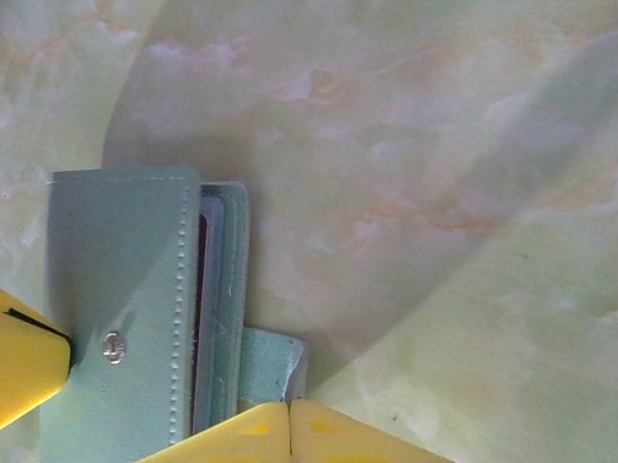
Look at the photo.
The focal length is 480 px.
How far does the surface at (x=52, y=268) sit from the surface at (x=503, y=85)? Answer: 14.1 cm
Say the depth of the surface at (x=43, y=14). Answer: 18.5 cm
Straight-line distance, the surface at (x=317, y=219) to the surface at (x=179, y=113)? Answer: 6.0 cm
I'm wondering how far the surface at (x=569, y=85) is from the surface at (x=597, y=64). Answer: 0.6 cm
